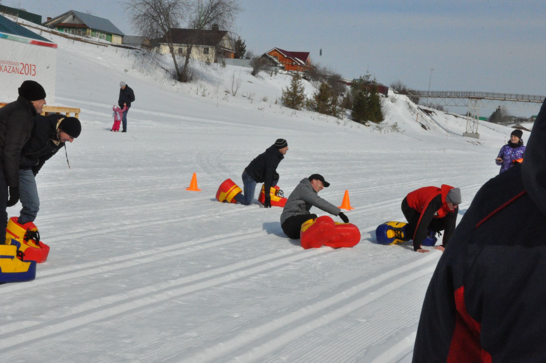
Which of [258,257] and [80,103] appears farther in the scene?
[80,103]

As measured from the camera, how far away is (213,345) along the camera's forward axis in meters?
3.82

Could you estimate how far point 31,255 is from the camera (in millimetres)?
5406

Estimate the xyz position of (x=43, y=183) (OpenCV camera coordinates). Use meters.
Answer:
(-4.21, 0.04, 9.85)

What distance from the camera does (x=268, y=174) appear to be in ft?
30.8

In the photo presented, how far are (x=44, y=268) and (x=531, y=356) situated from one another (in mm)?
5211

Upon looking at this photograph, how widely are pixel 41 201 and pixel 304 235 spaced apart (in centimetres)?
433

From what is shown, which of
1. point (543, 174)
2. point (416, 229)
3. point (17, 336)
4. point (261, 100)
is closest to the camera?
point (543, 174)

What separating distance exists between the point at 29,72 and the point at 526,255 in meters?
19.2

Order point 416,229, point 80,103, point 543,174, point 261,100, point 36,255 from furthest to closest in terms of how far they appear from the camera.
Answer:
1. point 261,100
2. point 80,103
3. point 416,229
4. point 36,255
5. point 543,174

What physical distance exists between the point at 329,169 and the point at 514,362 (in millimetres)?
14496

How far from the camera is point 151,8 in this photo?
115 feet

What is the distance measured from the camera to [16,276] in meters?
4.86

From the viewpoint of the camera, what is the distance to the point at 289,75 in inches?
2082

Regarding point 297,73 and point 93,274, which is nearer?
point 93,274

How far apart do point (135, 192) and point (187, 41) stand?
28250mm

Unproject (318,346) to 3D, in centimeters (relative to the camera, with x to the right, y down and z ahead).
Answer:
(33, 120, 392)

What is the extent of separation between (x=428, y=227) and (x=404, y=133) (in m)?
35.4

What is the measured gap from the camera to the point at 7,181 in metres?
5.10

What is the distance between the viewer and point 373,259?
21.5 feet

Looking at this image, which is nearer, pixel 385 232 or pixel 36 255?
pixel 36 255

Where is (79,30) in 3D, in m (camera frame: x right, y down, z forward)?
(-25.67, -19.97, 71.25)

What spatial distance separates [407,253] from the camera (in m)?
6.97
